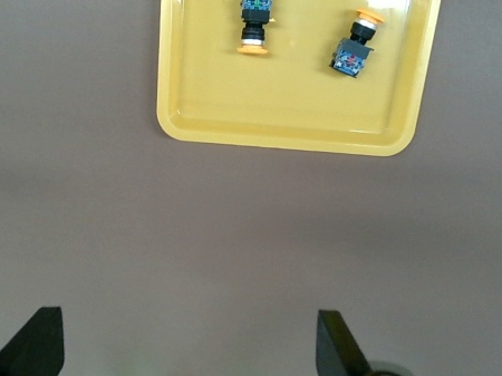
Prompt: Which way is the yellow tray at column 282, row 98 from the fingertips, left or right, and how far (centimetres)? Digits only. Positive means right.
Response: +9.5

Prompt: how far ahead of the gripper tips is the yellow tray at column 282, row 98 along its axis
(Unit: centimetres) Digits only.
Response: 42.3

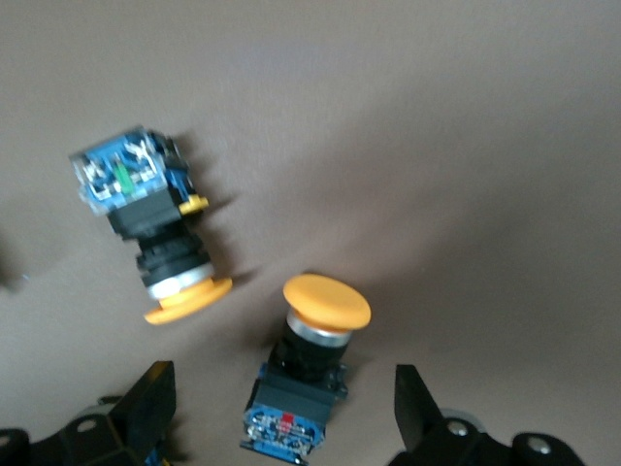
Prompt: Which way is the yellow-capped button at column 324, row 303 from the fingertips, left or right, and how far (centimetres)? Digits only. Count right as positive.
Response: +1.5

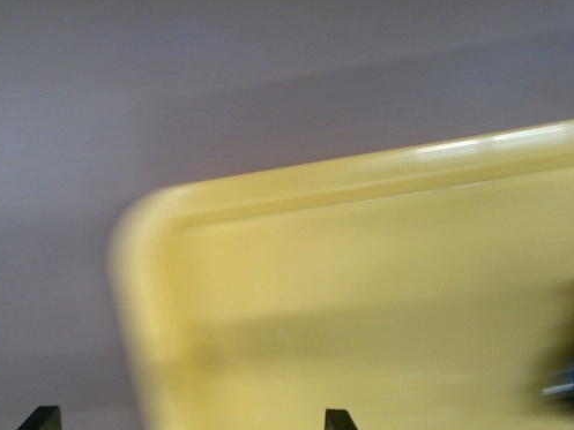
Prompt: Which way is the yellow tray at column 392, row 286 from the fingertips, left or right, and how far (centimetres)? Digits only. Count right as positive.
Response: +10.1

